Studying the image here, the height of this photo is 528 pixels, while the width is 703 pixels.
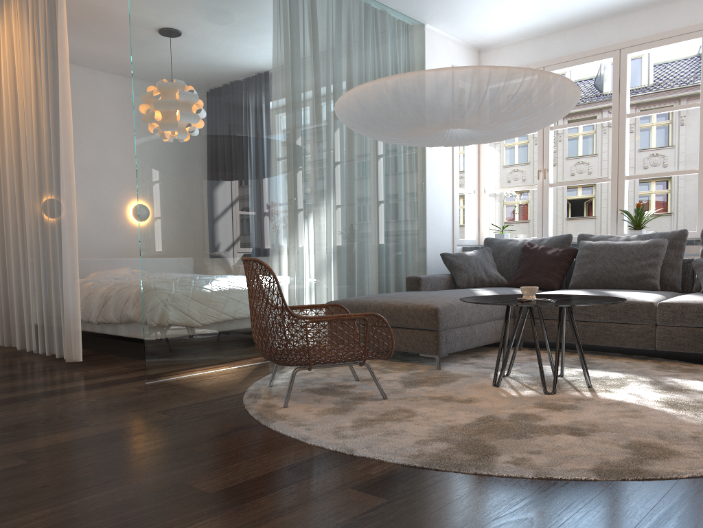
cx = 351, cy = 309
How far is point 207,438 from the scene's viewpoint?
7.88 ft

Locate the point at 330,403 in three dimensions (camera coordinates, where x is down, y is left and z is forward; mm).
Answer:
(451, 101, 2931)

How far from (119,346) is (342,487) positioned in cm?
327

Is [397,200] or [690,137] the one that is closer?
[397,200]

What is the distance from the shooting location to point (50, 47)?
4.01m

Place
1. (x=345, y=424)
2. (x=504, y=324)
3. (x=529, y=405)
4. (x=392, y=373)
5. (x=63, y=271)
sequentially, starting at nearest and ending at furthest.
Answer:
(x=345, y=424) → (x=529, y=405) → (x=504, y=324) → (x=392, y=373) → (x=63, y=271)

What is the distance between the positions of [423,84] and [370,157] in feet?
6.14

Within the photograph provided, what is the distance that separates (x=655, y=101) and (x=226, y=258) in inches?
2405

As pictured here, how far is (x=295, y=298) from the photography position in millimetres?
4395

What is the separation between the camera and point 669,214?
5472 centimetres

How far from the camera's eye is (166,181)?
11.7 feet

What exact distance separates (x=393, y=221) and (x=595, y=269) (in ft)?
5.49

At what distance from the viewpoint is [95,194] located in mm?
6604

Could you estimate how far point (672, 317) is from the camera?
3739mm

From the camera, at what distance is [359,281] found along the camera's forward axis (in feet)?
16.1

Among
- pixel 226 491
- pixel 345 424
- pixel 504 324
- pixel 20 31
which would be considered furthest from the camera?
pixel 20 31

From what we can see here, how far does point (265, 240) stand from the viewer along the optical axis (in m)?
4.16

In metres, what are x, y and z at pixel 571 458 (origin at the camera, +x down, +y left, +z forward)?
(0.50, -0.75, 2.06)

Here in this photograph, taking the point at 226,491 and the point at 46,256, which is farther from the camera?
the point at 46,256

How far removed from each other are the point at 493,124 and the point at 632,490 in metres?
2.28

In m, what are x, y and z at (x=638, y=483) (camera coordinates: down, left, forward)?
(0.53, -0.88, 1.85)

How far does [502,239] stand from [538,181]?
0.79 meters
